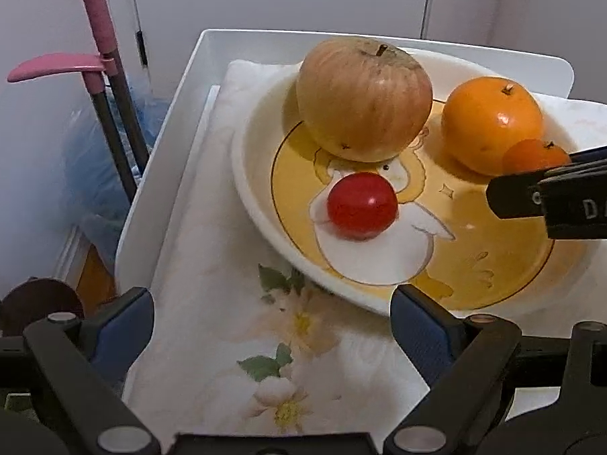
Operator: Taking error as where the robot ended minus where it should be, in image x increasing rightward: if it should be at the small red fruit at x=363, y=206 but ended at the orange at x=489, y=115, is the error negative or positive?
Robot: Positive
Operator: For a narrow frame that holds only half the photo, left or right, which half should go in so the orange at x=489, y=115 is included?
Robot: Right
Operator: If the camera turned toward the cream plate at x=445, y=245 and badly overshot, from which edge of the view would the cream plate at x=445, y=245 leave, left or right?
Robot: Left
